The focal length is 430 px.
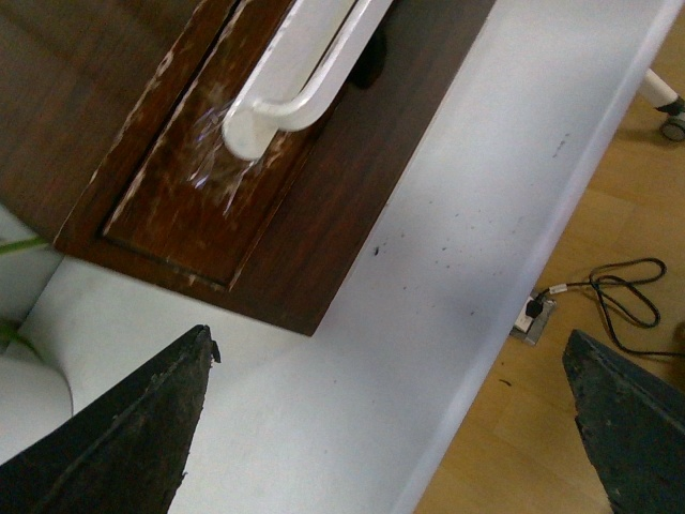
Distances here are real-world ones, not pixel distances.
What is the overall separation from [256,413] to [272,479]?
4.9 cm

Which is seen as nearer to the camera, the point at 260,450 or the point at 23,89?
the point at 23,89

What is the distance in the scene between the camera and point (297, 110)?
18.8cm

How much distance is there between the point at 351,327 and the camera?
0.325m

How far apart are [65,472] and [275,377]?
11.35 inches

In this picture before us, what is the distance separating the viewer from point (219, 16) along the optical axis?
0.573 ft

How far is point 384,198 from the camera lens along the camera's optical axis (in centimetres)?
33.8

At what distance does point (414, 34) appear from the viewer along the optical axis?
28.0 cm

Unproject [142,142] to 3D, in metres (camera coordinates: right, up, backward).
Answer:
(-0.081, 0.049, -0.172)

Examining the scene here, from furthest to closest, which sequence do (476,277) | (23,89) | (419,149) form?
(419,149)
(476,277)
(23,89)

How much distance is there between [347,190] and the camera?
289mm

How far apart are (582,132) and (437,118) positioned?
109 millimetres

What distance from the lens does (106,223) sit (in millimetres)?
173

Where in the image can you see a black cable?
[615,293]

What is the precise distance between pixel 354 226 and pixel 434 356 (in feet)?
0.354

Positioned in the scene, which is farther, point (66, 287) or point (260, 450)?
point (66, 287)

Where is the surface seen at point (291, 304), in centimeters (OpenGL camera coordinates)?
(-3.5, -2.8, -29.3)

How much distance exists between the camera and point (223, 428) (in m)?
0.346
